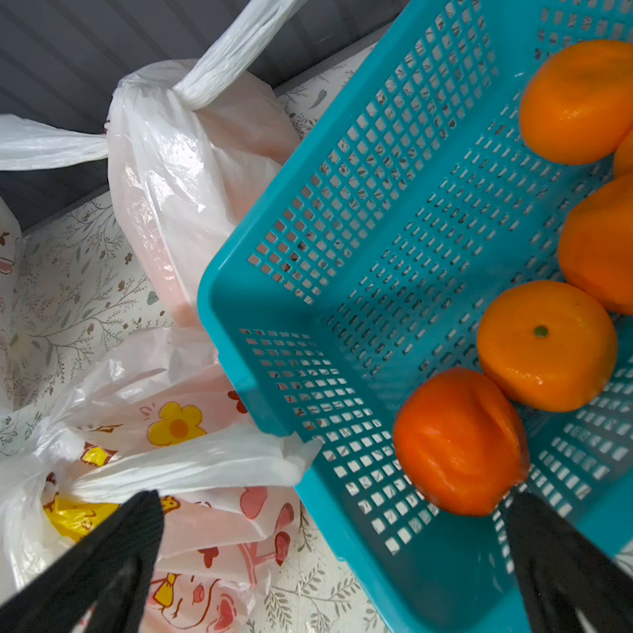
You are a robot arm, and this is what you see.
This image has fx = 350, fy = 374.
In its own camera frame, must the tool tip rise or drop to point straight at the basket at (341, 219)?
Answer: up
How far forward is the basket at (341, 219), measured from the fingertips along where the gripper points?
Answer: 9.2 inches
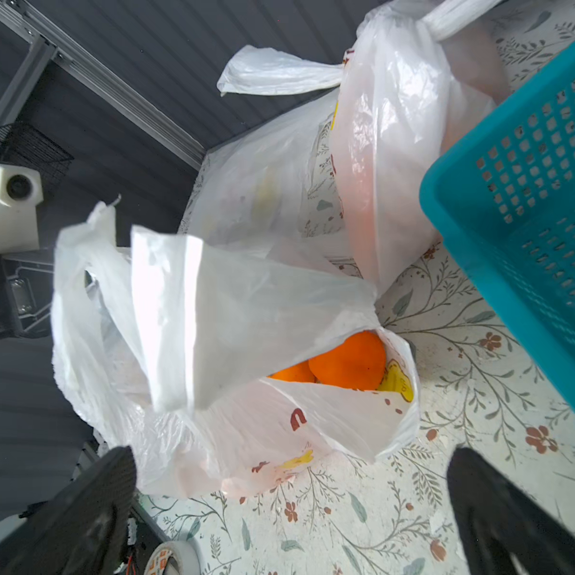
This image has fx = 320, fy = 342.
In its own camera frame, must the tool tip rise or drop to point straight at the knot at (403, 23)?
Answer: up
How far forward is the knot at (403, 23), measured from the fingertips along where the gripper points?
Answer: 9.8 inches
